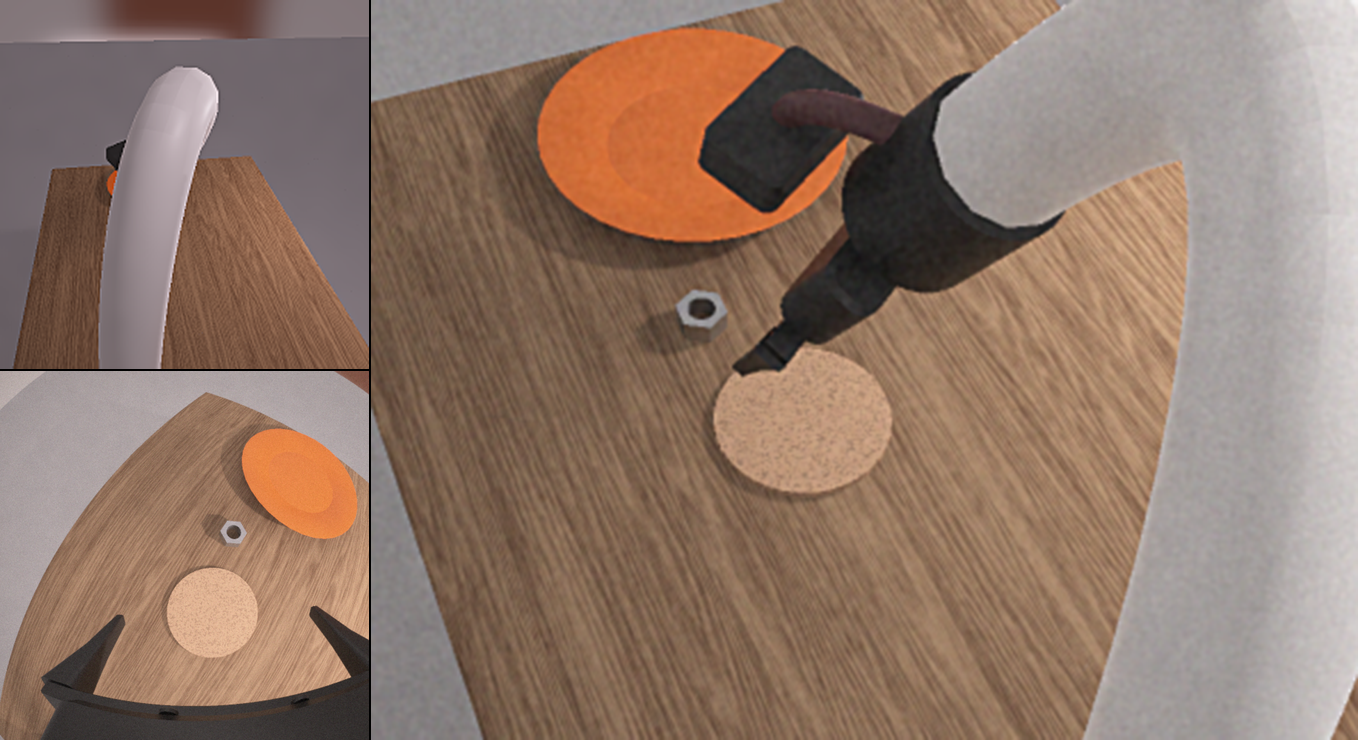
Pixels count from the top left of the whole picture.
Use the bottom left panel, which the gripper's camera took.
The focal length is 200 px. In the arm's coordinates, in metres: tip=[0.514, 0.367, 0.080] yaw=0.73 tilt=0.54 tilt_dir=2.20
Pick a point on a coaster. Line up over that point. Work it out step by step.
Coaster: at (212, 612)
Spot straight below the gripper: (206, 612)
Error right in the image ≈ 0.006 m
Error up in the image ≈ 0.000 m
Image right, in the arm's axes = (cos(yaw), sin(yaw)) = (cos(0.73), sin(0.73)) = (0.745, 0.667)
Image up, in the arm's axes = (-sin(yaw), cos(yaw)) = (-0.667, 0.745)
Move = error right × image right + error up × image up = 0.006 × (0.745, 0.667) + 0.000 × (-0.667, 0.745) = (0.004, 0.004) m
New position = tip + move = (0.514, 0.367) + (0.004, 0.004) = (0.518, 0.371) m
Distance to move = √(0.004² + 0.004²) = 0.006 m
Lined up before moving (within 0.02 m)? 0.006 < 0.02, so yes
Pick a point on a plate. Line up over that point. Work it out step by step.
Plate: at (300, 482)
Spot straight below the gripper: (206, 612)
Error right in the image ≈ 0.139 m
Error up in the image ≈ 0.166 m
Image right, in the arm's axes = (cos(yaw), sin(yaw)) = (cos(0.73), sin(0.73)) = (0.745, 0.667)
Image up, in the arm's axes = (-sin(yaw), cos(yaw)) = (-0.667, 0.745)
Move = error right × image right + error up × image up = 0.139 × (0.745, 0.667) + 0.166 × (-0.667, 0.745) = (-0.007, 0.216) m
New position = tip + move = (0.514, 0.367) + (-0.007, 0.216) = (0.507, 0.583) m
Distance to move = √((-0.007)² + 0.216²) = 0.216 m
Lined up before moving (within 0.02 m)? 0.216 ≥ 0.02, so no
